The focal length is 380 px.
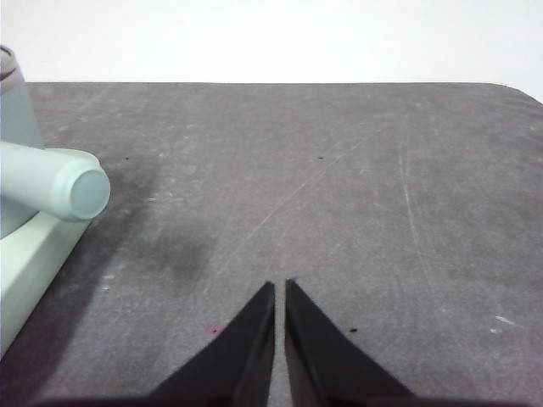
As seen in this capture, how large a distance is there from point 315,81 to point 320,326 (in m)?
0.648

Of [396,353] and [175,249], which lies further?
[175,249]

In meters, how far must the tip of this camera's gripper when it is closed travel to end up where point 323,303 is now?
0.156

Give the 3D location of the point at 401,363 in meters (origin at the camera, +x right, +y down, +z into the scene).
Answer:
(0.075, 0.098, 0.233)

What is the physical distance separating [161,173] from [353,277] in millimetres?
239

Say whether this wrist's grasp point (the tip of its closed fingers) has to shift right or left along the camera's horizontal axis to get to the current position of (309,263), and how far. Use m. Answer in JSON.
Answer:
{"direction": "right", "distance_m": 0.024}

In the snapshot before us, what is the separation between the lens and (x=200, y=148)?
0.466 m

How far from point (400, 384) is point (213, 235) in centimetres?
27.1

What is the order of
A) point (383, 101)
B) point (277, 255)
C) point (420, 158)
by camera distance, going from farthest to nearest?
point (383, 101) > point (420, 158) > point (277, 255)

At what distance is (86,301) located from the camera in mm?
267

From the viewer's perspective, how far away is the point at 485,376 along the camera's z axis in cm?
22.7

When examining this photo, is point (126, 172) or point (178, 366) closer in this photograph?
point (178, 366)

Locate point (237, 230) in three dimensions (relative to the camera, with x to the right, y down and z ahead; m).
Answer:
(-0.035, 0.025, 0.336)

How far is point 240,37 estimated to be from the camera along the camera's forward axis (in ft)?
2.116

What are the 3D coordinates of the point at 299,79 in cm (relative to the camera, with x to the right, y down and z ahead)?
(3.9, -22.0, 68.4)

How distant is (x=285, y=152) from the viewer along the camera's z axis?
1.515 ft

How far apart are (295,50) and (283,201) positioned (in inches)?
15.13

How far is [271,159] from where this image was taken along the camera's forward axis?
0.446 meters

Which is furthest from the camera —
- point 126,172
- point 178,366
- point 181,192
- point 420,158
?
point 420,158

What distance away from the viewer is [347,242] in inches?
12.78

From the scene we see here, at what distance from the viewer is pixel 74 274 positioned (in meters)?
0.288

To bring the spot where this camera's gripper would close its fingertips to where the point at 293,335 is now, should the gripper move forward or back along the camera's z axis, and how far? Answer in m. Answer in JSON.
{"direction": "back", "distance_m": 0.028}

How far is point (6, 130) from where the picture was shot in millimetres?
224

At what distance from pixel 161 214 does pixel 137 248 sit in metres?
0.048

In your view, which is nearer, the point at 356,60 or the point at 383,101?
the point at 383,101

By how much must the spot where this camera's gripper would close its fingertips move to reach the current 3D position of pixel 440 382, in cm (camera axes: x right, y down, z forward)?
(9.3, 7.5, 10.0)

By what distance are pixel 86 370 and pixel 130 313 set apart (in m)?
0.044
